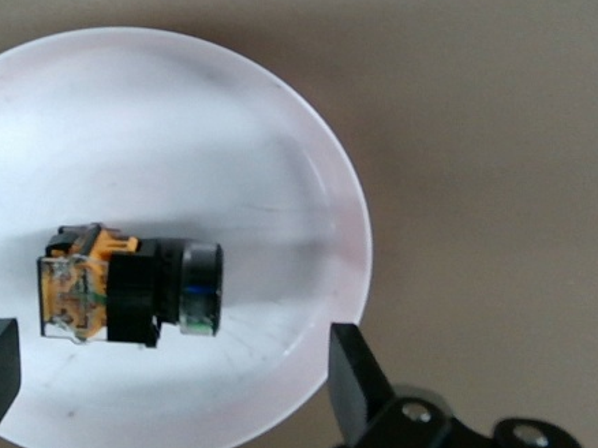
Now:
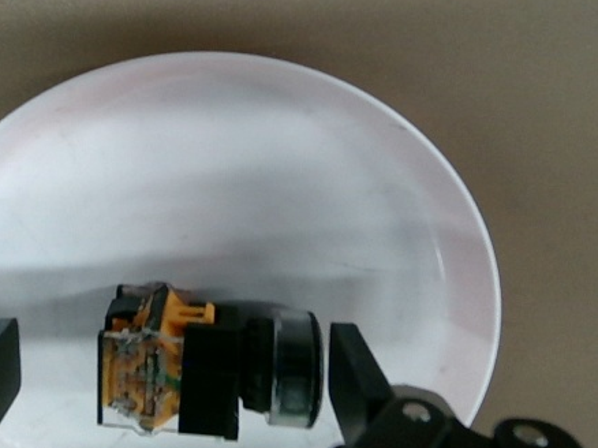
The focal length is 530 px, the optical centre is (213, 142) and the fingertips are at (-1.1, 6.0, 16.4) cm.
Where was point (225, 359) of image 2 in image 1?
[143, 279]
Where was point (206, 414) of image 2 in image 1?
[130, 326]
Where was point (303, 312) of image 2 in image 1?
[212, 243]
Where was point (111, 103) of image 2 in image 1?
[46, 71]
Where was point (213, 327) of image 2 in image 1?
[134, 253]
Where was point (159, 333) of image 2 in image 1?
[87, 258]
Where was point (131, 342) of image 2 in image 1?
[65, 266]
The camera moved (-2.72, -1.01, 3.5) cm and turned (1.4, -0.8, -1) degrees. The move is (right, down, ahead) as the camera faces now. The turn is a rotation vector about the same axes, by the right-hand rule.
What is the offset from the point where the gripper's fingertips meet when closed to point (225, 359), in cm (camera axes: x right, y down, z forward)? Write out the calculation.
Same point in image 1: (143, 279)
Lens distortion: small
Without the rotation = (143, 279) rotated by (-1.4, 0.8, 1) degrees = (148, 291)
Parallax in x = 148 - 225 = -77 px
Pixels from centre = 148 - 213 = -65 px
Depth = (focal length * move right - pixels from centre * move ahead) / parallax = (530 * (-2.72) - (-65) * 3.5) / (-77) = (-1441.6 - (-227.5)) / (-77) = -1214.1 / (-77) = 15.8 cm
Right of the camera = (x - centre x) * depth / focal length = (225 - 213) * 15.8 / 530 = 0.4 cm
Down from the camera = (y - centre y) * depth / focal length = (359 - 142) * 15.8 / 530 = 6.5 cm
Offset = (right, down, depth) - fingertips = (0.4, 6.5, 15.8) - (-1.1, 6.0, 16.4) = (1.5, 0.5, -0.6) cm
Would the fingertips close on that exact spot? yes
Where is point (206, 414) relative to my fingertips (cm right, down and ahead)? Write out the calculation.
Same point in image 1: (130, 326)
Lens distortion: small
Without the rotation = (130, 326) rotated by (-1.4, 0.8, 1) degrees = (134, 339)
Parallax in y = 339 - 414 = -75 px
Pixels from centre = 339 - 142 = 197 px
Depth = (focal length * move down - pixels from centre * move ahead) / parallax = (530 * (-1.01) - 197 * 3.5) / (-75) = (-535.3 - 689.5) / (-75) = -1224.8 / (-75) = 16.3 cm
Right of the camera = (x - centre x) * depth / focal length = (206 - 213) * 16.3 / 530 = -0.2 cm
Down from the camera = (y - centre y) * depth / focal length = (414 - 142) * 16.3 / 530 = 8.4 cm
Offset = (right, down, depth) - fingertips = (-0.2, 8.4, 16.3) - (-1.1, 6.0, 16.4) = (0.9, 2.4, -0.1) cm
Would the fingertips close on that exact spot? no
